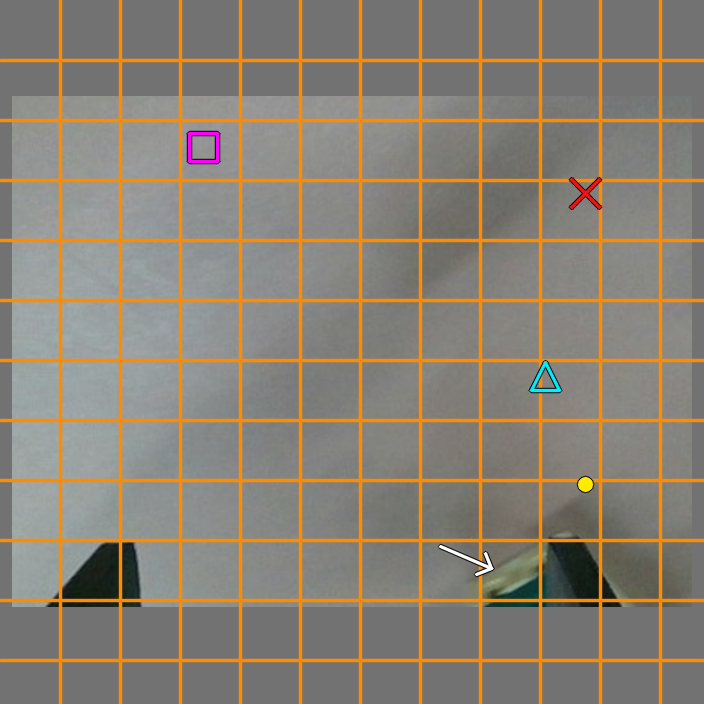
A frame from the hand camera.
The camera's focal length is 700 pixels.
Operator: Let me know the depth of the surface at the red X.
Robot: 8.3 in
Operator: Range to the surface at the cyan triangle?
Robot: 9.5 in
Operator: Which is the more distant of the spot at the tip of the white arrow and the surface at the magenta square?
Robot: the spot at the tip of the white arrow
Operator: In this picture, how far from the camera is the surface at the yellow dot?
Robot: 10.1 in
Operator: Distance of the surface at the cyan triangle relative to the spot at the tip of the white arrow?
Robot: 3.4 in
